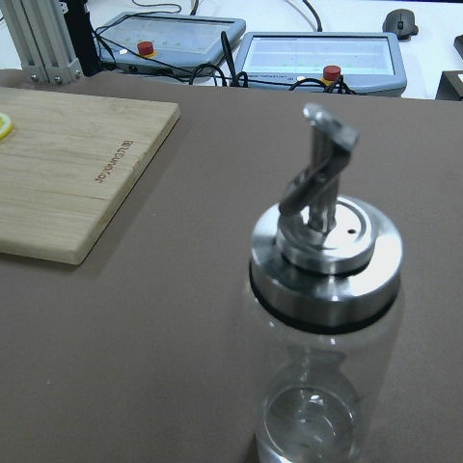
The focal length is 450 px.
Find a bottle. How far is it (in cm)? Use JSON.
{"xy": [324, 296], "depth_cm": 13.3}
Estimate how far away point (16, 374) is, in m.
0.292
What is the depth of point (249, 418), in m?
0.269
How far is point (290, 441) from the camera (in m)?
0.194
